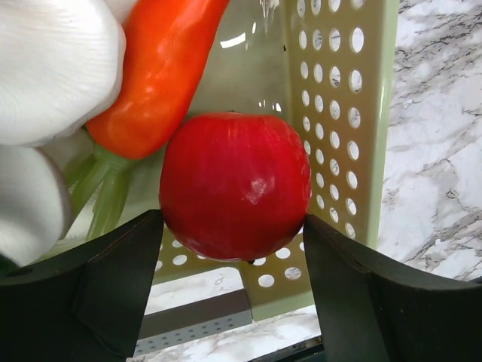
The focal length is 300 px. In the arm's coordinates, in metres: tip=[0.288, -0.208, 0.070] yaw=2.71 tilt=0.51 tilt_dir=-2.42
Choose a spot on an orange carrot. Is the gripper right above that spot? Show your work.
Orange carrot: pixel (162, 68)
Going straight down, the gripper lands at: (230, 221)
Error right in the picture ≈ -0.025 m
Error up in the picture ≈ 0.072 m
Picture right, in the arm's axes = (cos(yaw), sin(yaw)) = (cos(2.71), sin(2.71)) = (-0.908, 0.418)
Picture up, in the arm's axes = (-sin(yaw), cos(yaw)) = (-0.418, -0.908)
Move = error right × picture right + error up × picture up = -0.025 × (-0.908, 0.418) + 0.072 × (-0.418, -0.908) = (-0.007, -0.076) m
New position = tip + move = (0.288, -0.208) + (-0.007, -0.076) = (0.281, -0.284) m
Distance to move = √((-0.007)² + (-0.076)²) = 0.076 m
Lined up (within 0.02 m)? 0.076 ≥ 0.02, so no
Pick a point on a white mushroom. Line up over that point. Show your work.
White mushroom: pixel (53, 68)
Going straight down, the gripper lands at: (230, 221)
Error right in the picture ≈ -0.061 m
Error up in the picture ≈ 0.073 m
Picture right, in the arm's axes = (cos(yaw), sin(yaw)) = (cos(2.71), sin(2.71)) = (-0.908, 0.418)
Picture up, in the arm's axes = (-sin(yaw), cos(yaw)) = (-0.418, -0.908)
Move = error right × picture right + error up × picture up = -0.061 × (-0.908, 0.418) + 0.073 × (-0.418, -0.908) = (0.025, -0.092) m
New position = tip + move = (0.288, -0.208) + (0.025, -0.092) = (0.313, -0.300) m
Distance to move = √(0.025² + (-0.092)²) = 0.095 m
Lined up already (within 0.02 m)? 0.095 ≥ 0.02, so no
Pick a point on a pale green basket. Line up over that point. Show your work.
Pale green basket: pixel (370, 113)
Going straight down, the gripper lands at: (230, 221)
Error right in the picture ≈ 0.052 m
Error up in the picture ≈ 0.056 m
Picture right, in the arm's axes = (cos(yaw), sin(yaw)) = (cos(2.71), sin(2.71)) = (-0.908, 0.418)
Picture up, in the arm's axes = (-sin(yaw), cos(yaw)) = (-0.418, -0.908)
Move = error right × picture right + error up × picture up = 0.052 × (-0.908, 0.418) + 0.056 × (-0.418, -0.908) = (-0.071, -0.029) m
New position = tip + move = (0.288, -0.208) + (-0.071, -0.029) = (0.217, -0.237) m
Distance to move = √((-0.071)² + (-0.029)²) = 0.077 m
Lined up already (within 0.02 m)? 0.077 ≥ 0.02, so no
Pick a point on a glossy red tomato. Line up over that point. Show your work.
Glossy red tomato: pixel (235, 185)
Going straight down, the gripper lands at: (230, 221)
Error right in the picture ≈ -0.001 m
Error up in the picture ≈ 0.029 m
Picture right, in the arm's axes = (cos(yaw), sin(yaw)) = (cos(2.71), sin(2.71)) = (-0.908, 0.418)
Picture up, in the arm's axes = (-sin(yaw), cos(yaw)) = (-0.418, -0.908)
Move = error right × picture right + error up × picture up = -0.001 × (-0.908, 0.418) + 0.029 × (-0.418, -0.908) = (-0.011, -0.027) m
New position = tip + move = (0.288, -0.208) + (-0.011, -0.027) = (0.277, -0.235) m
Distance to move = √((-0.011)² + (-0.027)²) = 0.029 m
Lined up already (within 0.02 m)? 0.029 ≥ 0.02, so no
